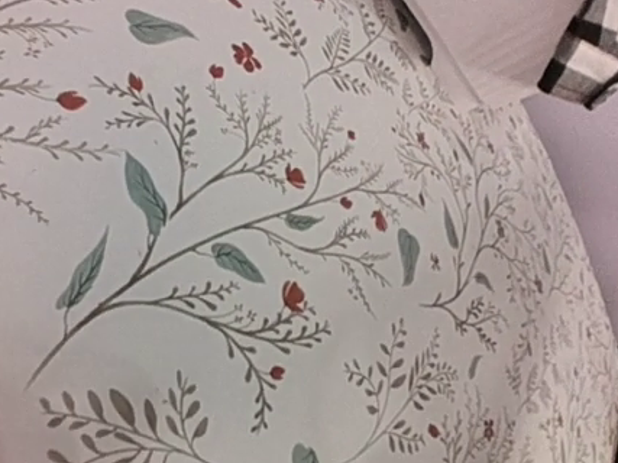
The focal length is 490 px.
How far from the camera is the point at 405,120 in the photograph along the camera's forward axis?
306 millimetres

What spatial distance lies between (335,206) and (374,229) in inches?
1.06

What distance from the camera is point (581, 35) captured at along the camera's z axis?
25.7 centimetres

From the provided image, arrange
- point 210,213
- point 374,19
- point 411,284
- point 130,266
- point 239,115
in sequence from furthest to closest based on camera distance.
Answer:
point 374,19, point 411,284, point 239,115, point 210,213, point 130,266

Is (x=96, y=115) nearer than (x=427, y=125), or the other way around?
(x=96, y=115)

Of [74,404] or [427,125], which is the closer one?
[74,404]

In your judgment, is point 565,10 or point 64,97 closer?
point 64,97

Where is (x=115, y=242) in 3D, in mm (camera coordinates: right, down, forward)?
(-57, 3, 138)

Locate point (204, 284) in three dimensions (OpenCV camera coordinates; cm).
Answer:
(-3.4, 1.7, 15.6)

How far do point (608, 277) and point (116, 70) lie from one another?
0.718 m

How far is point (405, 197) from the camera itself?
0.883 feet

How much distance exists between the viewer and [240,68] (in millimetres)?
207

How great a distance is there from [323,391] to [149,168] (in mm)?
101

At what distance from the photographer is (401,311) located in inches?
8.98

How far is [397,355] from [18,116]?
0.179m

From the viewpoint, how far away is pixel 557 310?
417mm

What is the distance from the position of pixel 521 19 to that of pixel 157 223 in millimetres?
291

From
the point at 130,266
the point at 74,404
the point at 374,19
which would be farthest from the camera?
the point at 374,19

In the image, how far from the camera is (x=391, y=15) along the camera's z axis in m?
0.364

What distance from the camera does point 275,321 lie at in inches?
6.76

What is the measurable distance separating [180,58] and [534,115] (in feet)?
1.877

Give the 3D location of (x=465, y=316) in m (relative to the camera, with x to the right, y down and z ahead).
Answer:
(0.092, 0.048, 0.275)

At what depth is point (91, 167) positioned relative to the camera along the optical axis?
0.140 meters
